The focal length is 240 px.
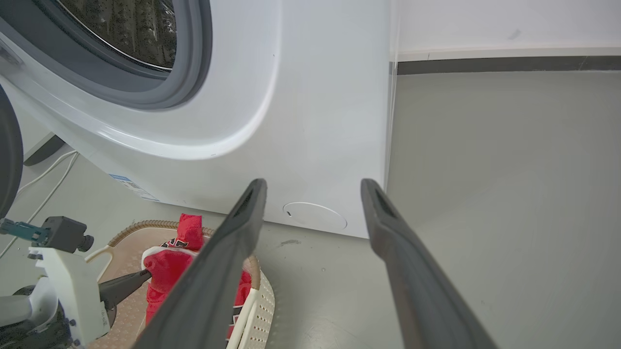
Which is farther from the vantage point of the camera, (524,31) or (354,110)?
(524,31)

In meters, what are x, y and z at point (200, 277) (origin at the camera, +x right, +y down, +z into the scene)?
(-0.030, 0.030, 0.065)

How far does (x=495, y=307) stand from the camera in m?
0.356

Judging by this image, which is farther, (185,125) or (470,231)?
(470,231)

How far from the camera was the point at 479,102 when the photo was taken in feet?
2.062

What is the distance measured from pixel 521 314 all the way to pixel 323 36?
0.476 metres

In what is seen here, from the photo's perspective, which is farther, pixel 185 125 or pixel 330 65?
pixel 185 125

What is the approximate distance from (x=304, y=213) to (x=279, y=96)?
0.242 meters

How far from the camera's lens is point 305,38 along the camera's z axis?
0.559 ft

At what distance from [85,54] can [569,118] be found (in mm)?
970

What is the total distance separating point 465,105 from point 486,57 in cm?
17.3

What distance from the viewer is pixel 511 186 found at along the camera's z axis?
0.468m

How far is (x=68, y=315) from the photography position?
7.86 inches

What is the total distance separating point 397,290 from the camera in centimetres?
7.2

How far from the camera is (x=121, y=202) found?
2.249ft

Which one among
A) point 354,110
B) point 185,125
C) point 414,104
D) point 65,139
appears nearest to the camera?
point 354,110

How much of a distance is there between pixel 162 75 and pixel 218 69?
0.179 metres

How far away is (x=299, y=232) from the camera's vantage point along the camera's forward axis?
51.0cm

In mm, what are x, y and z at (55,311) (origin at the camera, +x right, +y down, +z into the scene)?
(-227, 126, 198)

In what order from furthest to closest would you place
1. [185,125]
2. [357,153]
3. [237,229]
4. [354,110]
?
[185,125], [357,153], [354,110], [237,229]

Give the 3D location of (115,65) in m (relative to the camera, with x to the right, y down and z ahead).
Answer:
(-0.299, -0.164, 0.360)

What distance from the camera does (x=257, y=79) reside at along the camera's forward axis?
233 millimetres

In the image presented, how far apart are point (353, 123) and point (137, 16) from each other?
603mm
